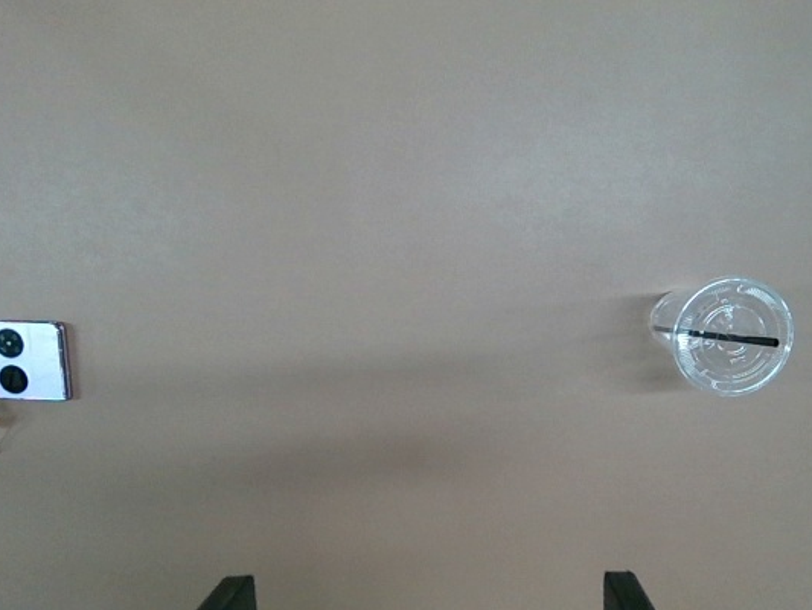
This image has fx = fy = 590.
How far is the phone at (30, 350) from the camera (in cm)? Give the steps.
True size ≈ 8.6 cm
Opposite edges: (30, 322), (30, 400)
Apparent size = 400 − 322 = 78 px
Depth = focal length × true size ÷ apparent size = 590 × 8.6 ÷ 78 = 65.1 cm
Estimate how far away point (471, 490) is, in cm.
65.7
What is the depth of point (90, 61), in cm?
58.9
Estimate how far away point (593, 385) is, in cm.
63.1
